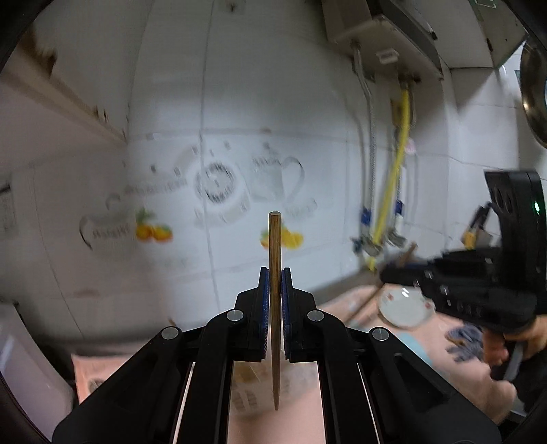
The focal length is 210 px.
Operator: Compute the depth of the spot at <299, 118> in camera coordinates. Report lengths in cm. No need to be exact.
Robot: 38 cm
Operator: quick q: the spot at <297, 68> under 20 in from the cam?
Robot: Yes
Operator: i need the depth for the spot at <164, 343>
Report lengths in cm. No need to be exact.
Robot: 6 cm
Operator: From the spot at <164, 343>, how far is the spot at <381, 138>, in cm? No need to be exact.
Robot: 63 cm
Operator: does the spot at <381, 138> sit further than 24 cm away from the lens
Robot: Yes
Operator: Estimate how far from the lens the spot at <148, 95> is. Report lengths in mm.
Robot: 244 mm
